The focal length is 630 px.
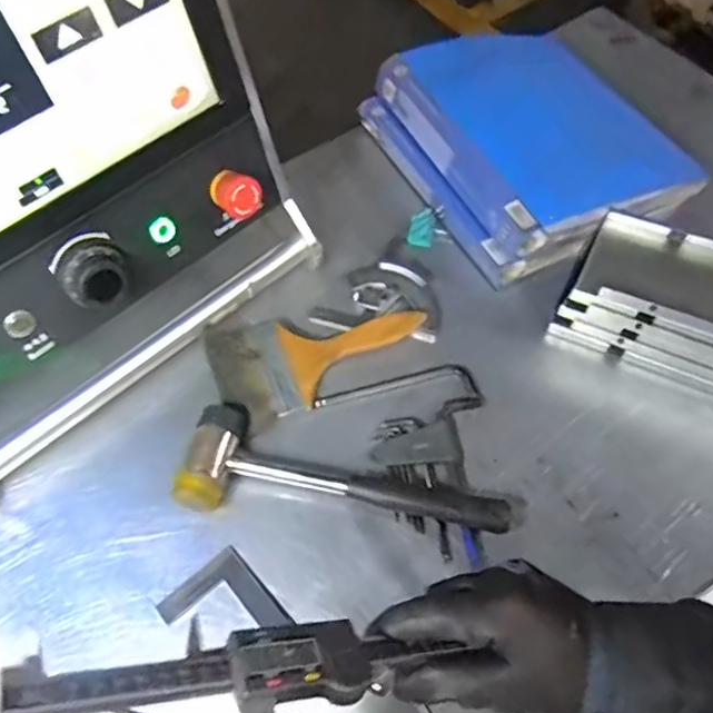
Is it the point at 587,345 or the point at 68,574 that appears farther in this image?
the point at 587,345

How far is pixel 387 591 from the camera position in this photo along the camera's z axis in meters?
0.541

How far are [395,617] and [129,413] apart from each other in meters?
0.397

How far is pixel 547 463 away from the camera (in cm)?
60.7

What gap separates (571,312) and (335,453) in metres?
0.273

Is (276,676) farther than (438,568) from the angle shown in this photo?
No

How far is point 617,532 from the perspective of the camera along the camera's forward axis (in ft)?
1.869

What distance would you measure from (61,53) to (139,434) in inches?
13.68

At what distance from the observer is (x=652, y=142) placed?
0.785m

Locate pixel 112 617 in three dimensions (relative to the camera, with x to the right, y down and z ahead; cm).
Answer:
(-21.3, 22.9, 53.7)

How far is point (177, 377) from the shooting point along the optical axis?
66.0 centimetres

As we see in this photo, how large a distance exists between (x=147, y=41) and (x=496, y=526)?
19.24 inches

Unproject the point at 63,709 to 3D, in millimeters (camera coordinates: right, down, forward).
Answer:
(-128, 154, 266)

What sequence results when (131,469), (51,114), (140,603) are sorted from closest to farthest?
(51,114)
(140,603)
(131,469)

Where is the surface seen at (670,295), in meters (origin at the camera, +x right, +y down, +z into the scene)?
(0.291, -0.056, 0.605)

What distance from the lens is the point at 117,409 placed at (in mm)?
653

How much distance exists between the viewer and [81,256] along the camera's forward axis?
543 millimetres

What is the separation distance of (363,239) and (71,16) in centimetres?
37.8

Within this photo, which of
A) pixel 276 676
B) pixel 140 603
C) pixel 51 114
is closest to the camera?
pixel 276 676

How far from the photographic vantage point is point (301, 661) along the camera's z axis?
316 millimetres

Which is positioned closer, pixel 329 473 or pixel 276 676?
pixel 276 676

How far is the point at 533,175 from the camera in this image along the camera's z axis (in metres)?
0.835

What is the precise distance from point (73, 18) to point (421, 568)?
515 mm
